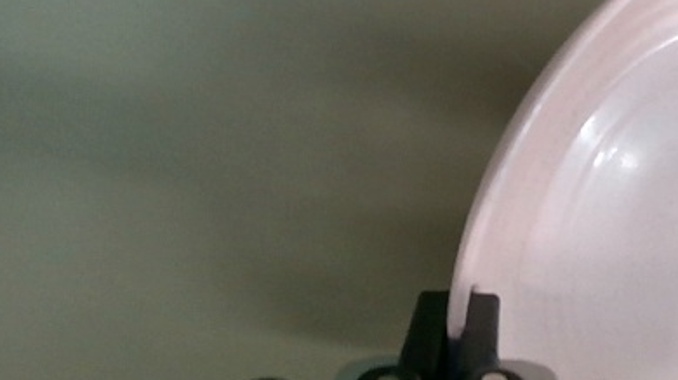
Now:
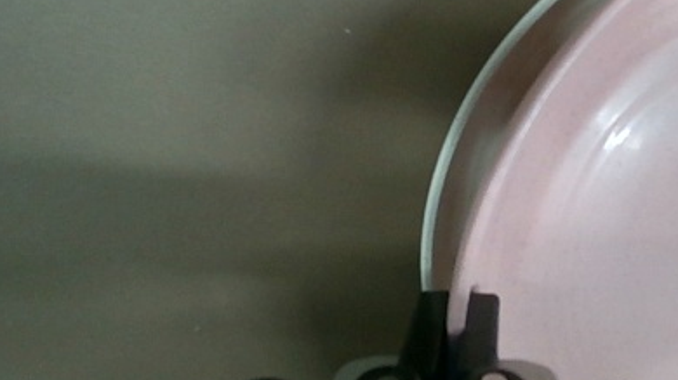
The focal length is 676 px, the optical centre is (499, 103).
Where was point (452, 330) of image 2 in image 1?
on the gripper
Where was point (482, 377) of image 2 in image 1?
on the gripper
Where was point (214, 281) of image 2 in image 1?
out of view
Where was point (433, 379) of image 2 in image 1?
on the gripper
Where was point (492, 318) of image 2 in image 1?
on the gripper
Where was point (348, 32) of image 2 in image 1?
out of view
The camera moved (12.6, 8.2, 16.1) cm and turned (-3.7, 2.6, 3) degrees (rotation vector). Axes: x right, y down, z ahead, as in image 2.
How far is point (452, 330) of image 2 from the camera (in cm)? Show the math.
Same point in image 1: it moves with the camera, so can't triangulate
Depth ≈ 14.6 cm
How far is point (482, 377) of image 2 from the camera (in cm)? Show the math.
Same point in image 1: it moves with the camera, so can't triangulate
Depth ≈ 12.0 cm
